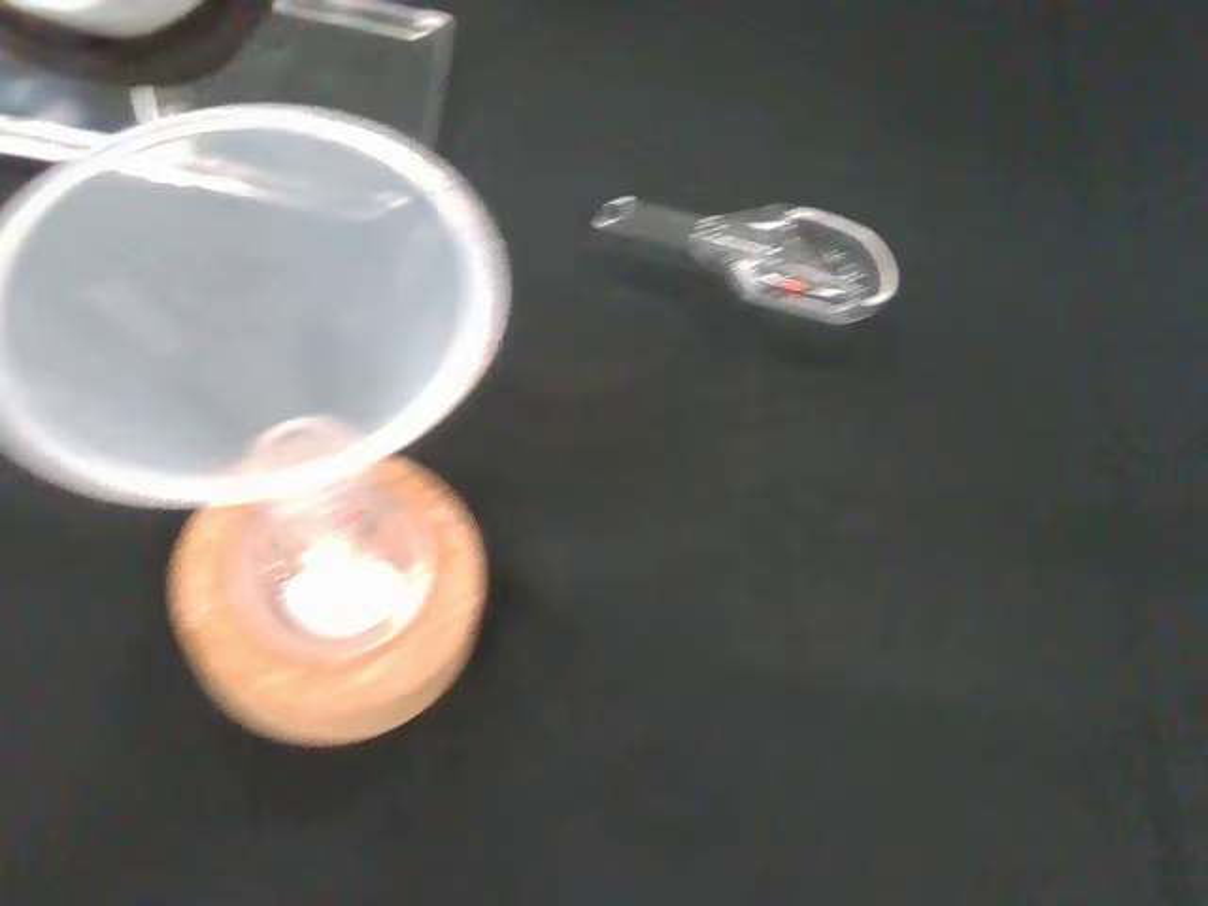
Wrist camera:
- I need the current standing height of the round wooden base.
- about 3.3cm
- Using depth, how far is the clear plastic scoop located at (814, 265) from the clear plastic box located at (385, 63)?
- about 17.7cm
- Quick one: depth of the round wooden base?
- about 29.2cm
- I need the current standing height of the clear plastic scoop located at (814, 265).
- about 2.3cm
